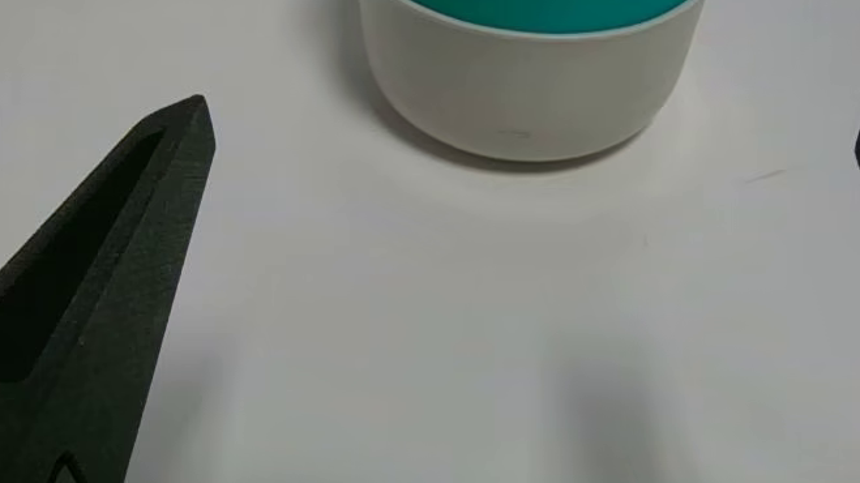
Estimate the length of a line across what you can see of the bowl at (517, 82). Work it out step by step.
True size ~ 9.4 cm
Opposite edges: (364, 43), (680, 72)
Apparent size = sqrt((680 - 364)**2 + (72 - 43)**2) = 317 px
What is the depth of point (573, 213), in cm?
25.3
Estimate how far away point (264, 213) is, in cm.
24.7
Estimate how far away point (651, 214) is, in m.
0.255
